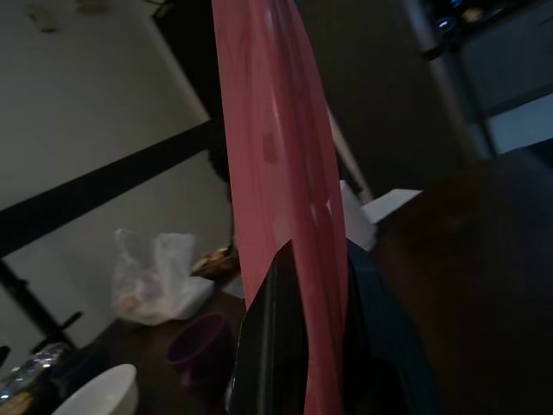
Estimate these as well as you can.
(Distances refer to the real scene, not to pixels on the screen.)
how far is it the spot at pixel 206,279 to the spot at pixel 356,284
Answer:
Between the spot at pixel 206,279 and the spot at pixel 356,284, the distance is 78.3 centimetres.
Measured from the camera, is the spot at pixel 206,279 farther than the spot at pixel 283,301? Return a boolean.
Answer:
True
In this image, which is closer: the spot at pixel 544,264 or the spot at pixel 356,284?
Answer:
Of the spot at pixel 544,264 and the spot at pixel 356,284, the one in front from the camera's view is the spot at pixel 356,284.
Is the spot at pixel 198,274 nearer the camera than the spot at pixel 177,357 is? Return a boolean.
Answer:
False
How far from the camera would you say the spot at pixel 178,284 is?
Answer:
The distance between the lens and the spot at pixel 178,284 is 76.8 centimetres.
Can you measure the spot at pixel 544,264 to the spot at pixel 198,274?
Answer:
Between the spot at pixel 544,264 and the spot at pixel 198,274, the distance is 69.7 centimetres.
